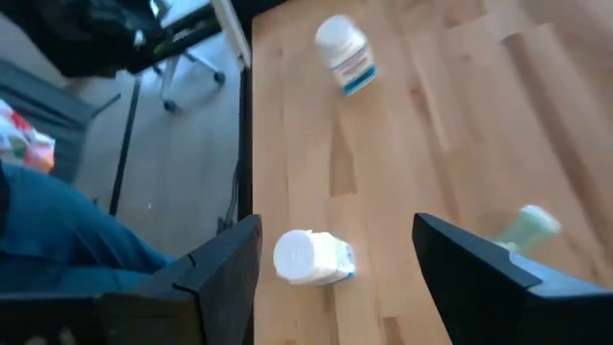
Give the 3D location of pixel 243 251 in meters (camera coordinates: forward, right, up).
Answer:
(0.082, -0.018, -0.021)

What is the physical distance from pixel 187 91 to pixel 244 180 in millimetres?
1494

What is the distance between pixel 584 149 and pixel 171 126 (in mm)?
1706

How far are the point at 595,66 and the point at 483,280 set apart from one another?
32.6cm

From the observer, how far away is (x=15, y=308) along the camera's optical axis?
34 millimetres

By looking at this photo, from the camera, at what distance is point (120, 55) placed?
2.000ft

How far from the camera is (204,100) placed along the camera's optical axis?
160.3cm

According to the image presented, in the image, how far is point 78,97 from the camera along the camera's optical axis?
212.5 cm

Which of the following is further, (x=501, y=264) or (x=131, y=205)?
(x=131, y=205)

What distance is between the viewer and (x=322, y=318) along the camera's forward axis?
29.6 centimetres

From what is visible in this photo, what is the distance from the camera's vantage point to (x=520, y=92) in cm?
29.8

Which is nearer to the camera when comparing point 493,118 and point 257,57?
point 493,118

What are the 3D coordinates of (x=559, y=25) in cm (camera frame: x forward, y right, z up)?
(30.5, 24.6, 14.7)

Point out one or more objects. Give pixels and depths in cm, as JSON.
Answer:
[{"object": "white bottle", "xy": [311, 258], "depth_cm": 23.3}]

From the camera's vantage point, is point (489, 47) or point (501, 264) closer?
point (501, 264)

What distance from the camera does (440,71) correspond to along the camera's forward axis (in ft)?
1.12

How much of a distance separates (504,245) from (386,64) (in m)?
0.24

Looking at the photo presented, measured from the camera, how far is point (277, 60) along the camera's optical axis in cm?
45.9
